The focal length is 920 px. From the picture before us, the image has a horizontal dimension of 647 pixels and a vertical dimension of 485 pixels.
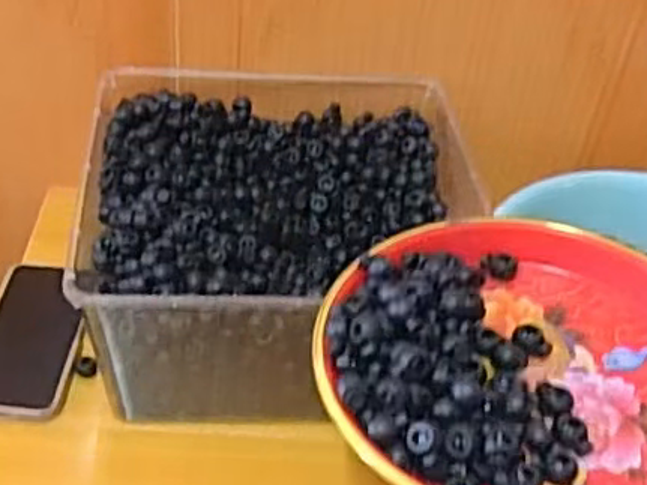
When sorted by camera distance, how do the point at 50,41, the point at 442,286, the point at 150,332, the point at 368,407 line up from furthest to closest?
the point at 50,41, the point at 150,332, the point at 442,286, the point at 368,407

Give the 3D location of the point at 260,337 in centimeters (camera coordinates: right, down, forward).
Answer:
(-4.2, 6.3, 61.1)

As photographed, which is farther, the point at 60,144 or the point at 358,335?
the point at 60,144

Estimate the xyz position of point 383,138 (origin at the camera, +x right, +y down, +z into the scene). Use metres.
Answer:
(0.050, -0.087, 0.788)

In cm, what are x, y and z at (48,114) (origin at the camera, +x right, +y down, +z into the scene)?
(-24.4, -11.3, 81.2)

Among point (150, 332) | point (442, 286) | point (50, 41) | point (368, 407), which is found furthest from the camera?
point (50, 41)

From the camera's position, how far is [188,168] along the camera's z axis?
2.367ft

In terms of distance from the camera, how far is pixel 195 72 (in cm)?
78.2

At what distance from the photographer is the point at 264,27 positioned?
0.762m

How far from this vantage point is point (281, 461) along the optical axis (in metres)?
0.630

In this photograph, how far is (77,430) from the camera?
654 millimetres

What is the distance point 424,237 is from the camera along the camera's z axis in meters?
0.550

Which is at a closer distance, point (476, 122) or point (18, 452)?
point (18, 452)

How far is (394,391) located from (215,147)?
351mm

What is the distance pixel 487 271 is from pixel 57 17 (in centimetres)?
41.8

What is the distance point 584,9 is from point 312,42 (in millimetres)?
217

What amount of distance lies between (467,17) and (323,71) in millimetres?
124

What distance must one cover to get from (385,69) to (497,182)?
0.511ft

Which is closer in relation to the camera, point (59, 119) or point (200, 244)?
point (200, 244)

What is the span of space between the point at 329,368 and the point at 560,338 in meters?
0.138

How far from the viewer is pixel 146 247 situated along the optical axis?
2.123 feet

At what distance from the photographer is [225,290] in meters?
0.628

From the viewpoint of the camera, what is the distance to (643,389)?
500mm
